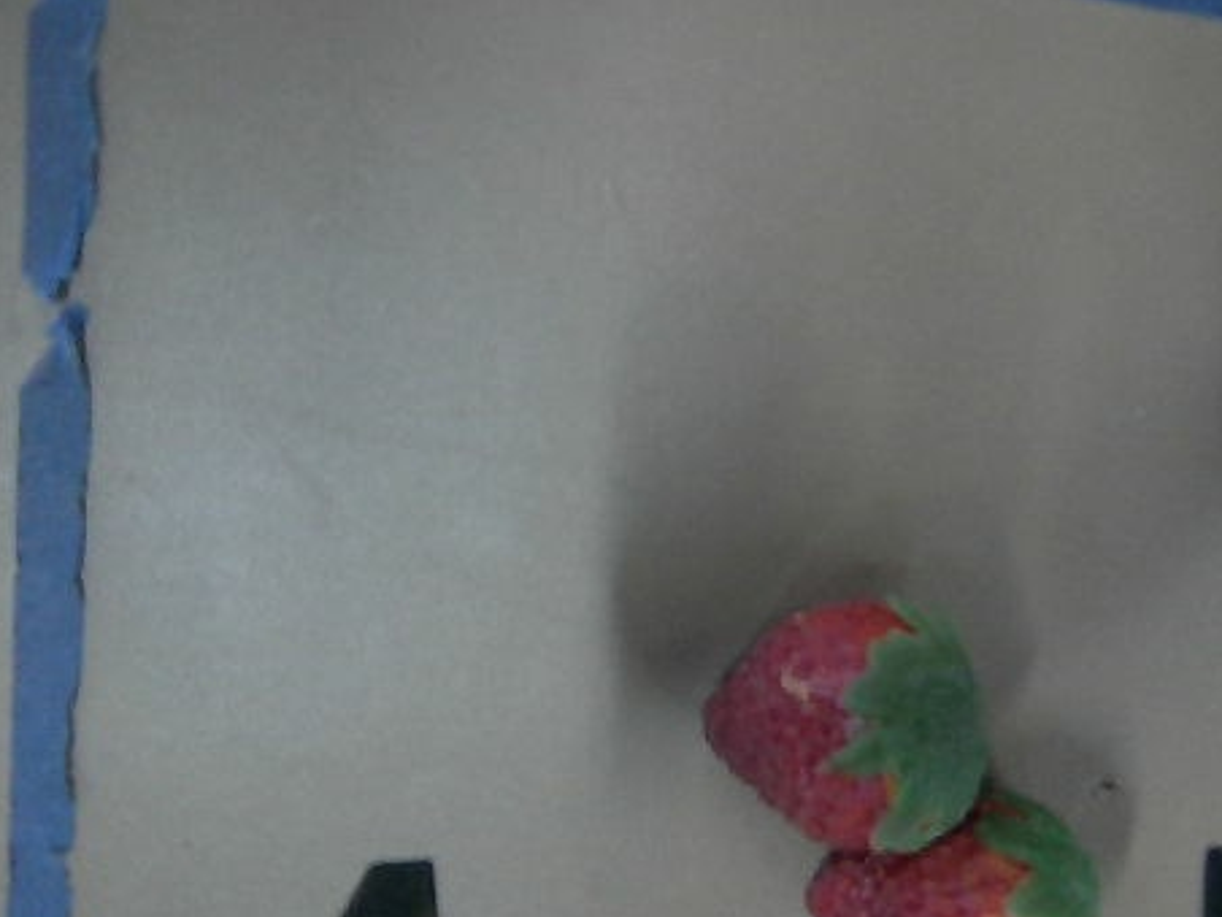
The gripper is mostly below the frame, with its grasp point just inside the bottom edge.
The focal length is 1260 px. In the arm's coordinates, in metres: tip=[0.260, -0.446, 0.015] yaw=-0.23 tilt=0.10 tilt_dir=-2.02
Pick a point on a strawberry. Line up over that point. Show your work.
Strawberry: pixel (850, 718)
Where the gripper would land: (805, 800)
Offset right in the image ≈ 0.005 m
Offset up in the image ≈ 0.026 m
Image right, in the arm's axes = (cos(yaw), sin(yaw)) = (cos(-0.23), sin(-0.23)) = (0.974, -0.228)
Image up, in the arm's axes = (-sin(yaw), cos(yaw)) = (0.228, 0.974)
Move = offset right × image right + offset up × image up = 0.005 × (0.974, -0.228) + 0.026 × (0.228, 0.974) = (0.011, 0.024) m
Target = tip + move = (0.260, -0.446) + (0.011, 0.024) = (0.271, -0.422) m
Distance to move = √(0.011² + 0.024²) = 0.026 m
Lined up before moving (within 0.02 m)? 0.026 ≥ 0.02, so no
